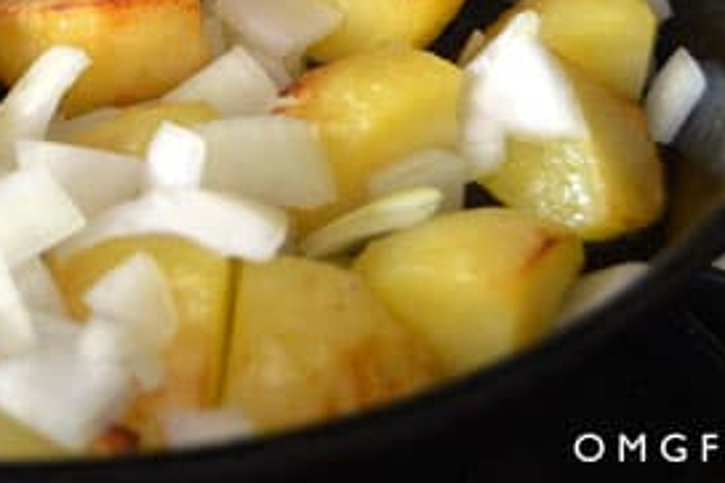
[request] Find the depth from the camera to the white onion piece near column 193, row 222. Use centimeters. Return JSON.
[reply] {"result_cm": 49.6}
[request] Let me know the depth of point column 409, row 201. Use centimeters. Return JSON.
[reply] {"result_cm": 51.4}
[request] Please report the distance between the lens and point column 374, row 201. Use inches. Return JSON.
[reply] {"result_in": 20.8}
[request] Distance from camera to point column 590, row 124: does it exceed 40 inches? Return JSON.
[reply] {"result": false}
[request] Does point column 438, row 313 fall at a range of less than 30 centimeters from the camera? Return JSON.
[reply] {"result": false}
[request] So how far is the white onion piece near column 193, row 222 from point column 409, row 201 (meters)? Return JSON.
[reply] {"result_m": 0.041}
